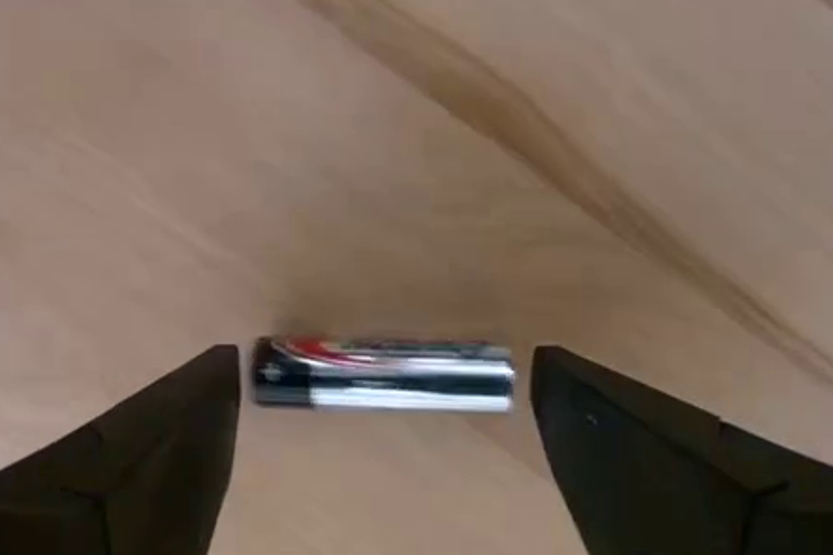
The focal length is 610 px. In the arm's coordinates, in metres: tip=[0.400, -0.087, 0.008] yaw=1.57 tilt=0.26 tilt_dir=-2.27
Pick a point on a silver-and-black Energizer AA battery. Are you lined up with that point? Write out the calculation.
Silver-and-black Energizer AA battery: at (313, 373)
Spot straight below the gripper: (404, 361)
Gap right in the image ≈ -0.018 m
Gap up in the image ≈ -0.004 m
Image right, in the arm's axes = (cos(yaw), sin(yaw)) = (cos(1.57), sin(1.57)) = (0.001, 1.000)
Image up, in the arm's axes = (-sin(yaw), cos(yaw)) = (-1.000, 0.001)
Move = gap right · image right + gap up · image up = -0.018 · (0.001, 1.000) + (-0.004) · (-1.000, 0.001) = (0.004, -0.018) m
Target = tip + move = (0.400, -0.087) + (0.004, -0.018) = (0.404, -0.105) m
Distance to move = √(0.004² + (-0.018)²) = 0.018 m
Lined up (within 0.02 m)? 0.018 < 0.02, so yes
